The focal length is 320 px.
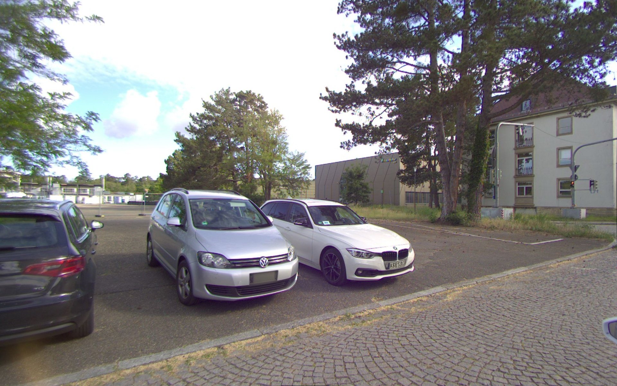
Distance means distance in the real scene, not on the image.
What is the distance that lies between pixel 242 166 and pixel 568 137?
4015 centimetres

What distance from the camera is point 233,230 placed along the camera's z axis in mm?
4903

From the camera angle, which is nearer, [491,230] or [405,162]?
[491,230]

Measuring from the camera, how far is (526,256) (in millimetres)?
8768

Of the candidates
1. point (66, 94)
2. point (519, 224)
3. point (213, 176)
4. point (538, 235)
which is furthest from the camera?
point (213, 176)

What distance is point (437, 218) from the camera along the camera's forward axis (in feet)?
61.1

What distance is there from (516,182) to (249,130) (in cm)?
3906

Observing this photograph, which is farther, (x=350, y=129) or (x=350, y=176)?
(x=350, y=176)

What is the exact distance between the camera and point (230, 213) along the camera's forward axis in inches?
256

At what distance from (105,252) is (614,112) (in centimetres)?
4752

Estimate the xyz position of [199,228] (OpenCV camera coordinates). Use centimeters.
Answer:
(-164, 47, 464)

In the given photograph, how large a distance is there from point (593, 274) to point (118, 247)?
11108mm

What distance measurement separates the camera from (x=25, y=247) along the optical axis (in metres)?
2.81

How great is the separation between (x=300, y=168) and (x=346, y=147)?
23.1 metres

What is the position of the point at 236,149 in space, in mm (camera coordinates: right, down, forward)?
(-11208, -6717, 48068)

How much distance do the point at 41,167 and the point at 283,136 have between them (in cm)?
3460

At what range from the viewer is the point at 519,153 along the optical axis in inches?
1684

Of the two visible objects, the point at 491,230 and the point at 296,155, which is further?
the point at 296,155

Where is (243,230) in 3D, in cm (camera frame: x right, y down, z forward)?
(-105, 52, 495)

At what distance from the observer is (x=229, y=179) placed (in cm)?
5672

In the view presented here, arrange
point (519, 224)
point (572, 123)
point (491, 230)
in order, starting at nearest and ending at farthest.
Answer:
point (491, 230), point (519, 224), point (572, 123)

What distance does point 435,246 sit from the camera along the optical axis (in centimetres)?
971

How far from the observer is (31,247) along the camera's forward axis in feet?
9.57
